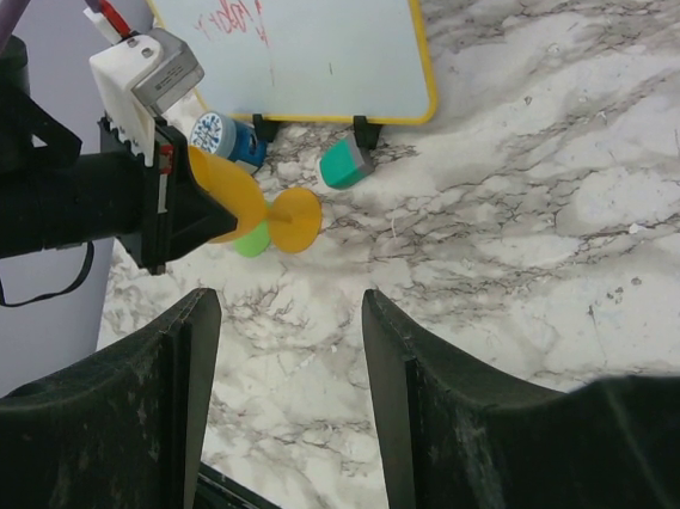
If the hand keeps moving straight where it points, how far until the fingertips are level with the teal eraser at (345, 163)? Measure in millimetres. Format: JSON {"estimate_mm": 286}
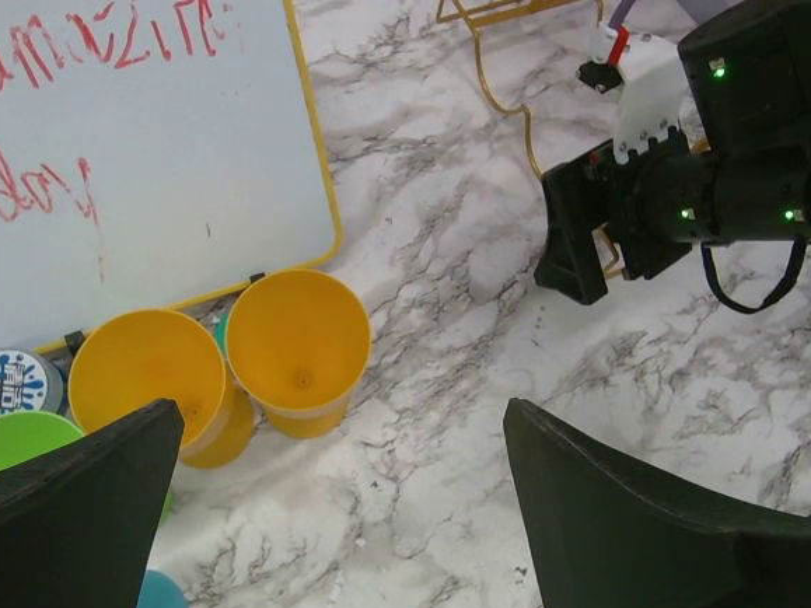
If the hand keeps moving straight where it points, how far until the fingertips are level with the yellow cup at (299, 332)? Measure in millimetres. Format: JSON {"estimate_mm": 168}
